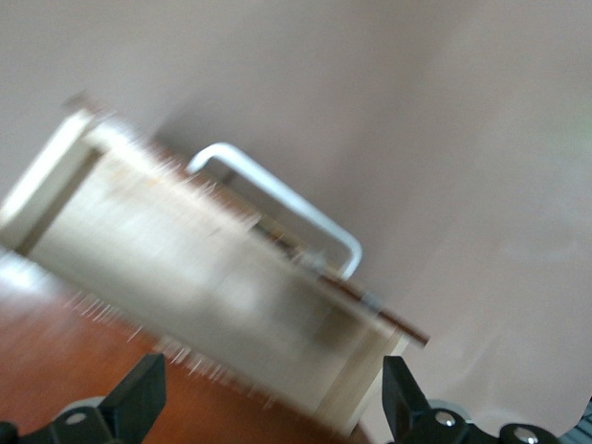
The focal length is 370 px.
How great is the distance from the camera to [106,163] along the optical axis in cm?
28.8

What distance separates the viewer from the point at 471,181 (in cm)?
53.3

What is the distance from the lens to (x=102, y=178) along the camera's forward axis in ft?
0.94

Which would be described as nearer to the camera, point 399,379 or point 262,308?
point 399,379

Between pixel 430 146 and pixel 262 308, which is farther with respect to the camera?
pixel 430 146

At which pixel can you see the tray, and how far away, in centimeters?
(199, 277), 30.9 centimeters

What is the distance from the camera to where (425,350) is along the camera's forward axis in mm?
547

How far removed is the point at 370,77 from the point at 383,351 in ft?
1.10

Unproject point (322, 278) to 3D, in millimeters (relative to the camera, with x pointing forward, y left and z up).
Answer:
(295, -21, -45)

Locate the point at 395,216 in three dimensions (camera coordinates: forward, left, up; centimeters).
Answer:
(51.0, -13.7, 0.7)

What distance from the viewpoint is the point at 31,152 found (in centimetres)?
39.0

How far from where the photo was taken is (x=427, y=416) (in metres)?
0.11

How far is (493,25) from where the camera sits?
1.683 ft

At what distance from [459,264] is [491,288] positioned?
0.07 m

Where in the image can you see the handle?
(289,200)

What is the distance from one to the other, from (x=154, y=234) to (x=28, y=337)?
107 millimetres

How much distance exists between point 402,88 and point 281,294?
32.8cm

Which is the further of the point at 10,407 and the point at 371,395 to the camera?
the point at 371,395

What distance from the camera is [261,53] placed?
0.44m
